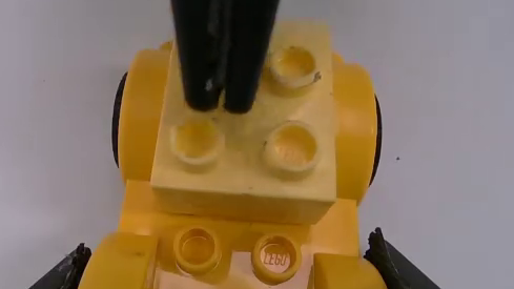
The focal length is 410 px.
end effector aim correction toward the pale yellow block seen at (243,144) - right by 1 cm; up by 4 cm
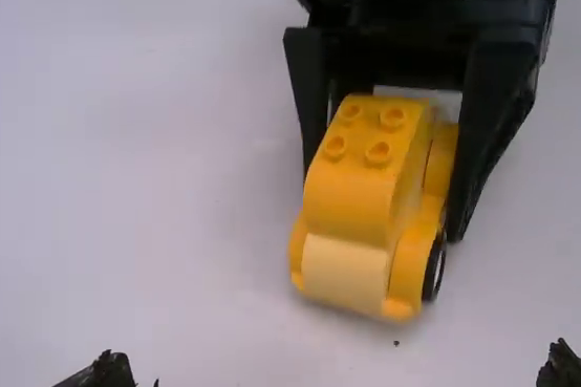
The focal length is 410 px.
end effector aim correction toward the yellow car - right by 1 cm; up by 2 cm
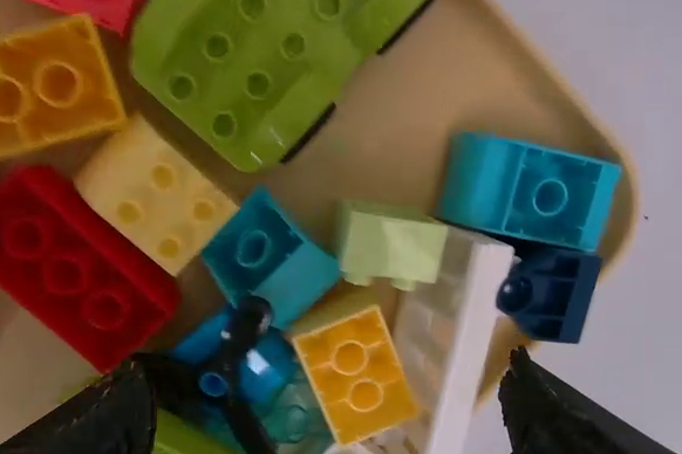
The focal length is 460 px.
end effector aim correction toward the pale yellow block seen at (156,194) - left by 5 cm; up by 2 cm
